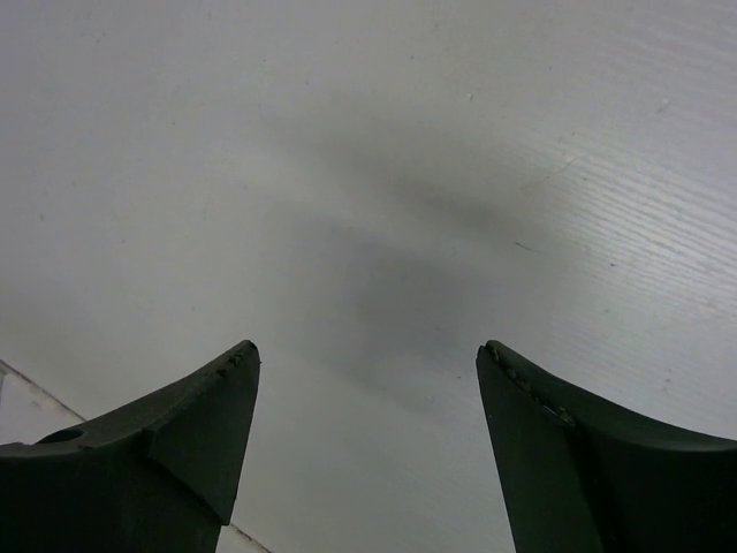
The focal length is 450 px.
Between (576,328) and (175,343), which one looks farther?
(175,343)

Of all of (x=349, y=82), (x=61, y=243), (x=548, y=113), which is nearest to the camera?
(x=548, y=113)

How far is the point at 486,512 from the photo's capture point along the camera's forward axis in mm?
261

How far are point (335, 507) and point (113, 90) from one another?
32.0 centimetres

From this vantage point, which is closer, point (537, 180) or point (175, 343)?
point (537, 180)

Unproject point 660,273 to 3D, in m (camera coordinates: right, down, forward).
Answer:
(0.135, -0.003, 0.212)

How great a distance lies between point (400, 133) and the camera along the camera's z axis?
0.244 meters

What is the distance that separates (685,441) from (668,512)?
0.015 metres

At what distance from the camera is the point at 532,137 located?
22.2 cm

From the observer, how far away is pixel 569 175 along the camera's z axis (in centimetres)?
21.9

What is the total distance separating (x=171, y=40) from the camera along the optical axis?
11.24 inches

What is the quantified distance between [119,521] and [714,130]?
0.816 feet

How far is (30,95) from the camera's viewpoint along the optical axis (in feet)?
1.099

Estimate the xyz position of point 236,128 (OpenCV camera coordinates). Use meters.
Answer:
(-0.085, -0.093, 0.279)

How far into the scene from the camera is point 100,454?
2.43 inches

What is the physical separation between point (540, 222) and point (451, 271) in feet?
0.169

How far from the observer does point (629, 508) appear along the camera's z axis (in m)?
0.062

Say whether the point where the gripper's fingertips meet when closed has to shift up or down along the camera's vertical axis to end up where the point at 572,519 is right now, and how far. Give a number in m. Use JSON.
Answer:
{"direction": "down", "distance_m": 0.019}

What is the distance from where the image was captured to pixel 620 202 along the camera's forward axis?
213mm

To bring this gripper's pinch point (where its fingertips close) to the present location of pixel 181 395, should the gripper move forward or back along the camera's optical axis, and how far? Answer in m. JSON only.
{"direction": "back", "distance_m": 0.053}

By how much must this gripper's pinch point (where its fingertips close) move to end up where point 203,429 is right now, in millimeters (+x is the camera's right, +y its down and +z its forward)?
(-35, 9, -51)

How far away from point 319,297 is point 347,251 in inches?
1.35

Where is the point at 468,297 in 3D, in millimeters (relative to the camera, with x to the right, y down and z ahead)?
(51, 10, 245)

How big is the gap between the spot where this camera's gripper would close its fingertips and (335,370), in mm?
138

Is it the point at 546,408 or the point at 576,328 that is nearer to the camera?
the point at 546,408

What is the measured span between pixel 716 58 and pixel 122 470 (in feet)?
0.835

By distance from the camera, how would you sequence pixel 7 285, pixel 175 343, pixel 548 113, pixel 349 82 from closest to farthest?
pixel 548 113 < pixel 349 82 < pixel 175 343 < pixel 7 285
